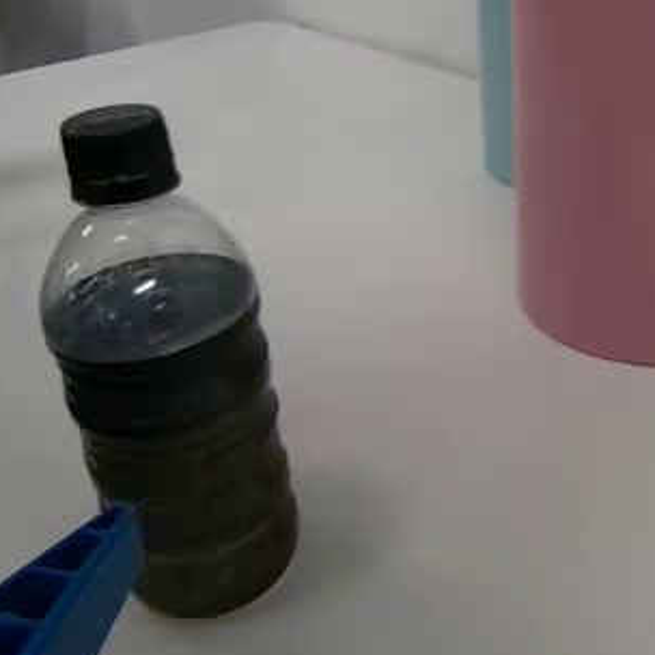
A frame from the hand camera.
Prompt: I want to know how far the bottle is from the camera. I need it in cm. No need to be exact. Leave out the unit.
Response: 26

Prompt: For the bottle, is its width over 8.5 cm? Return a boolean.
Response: False

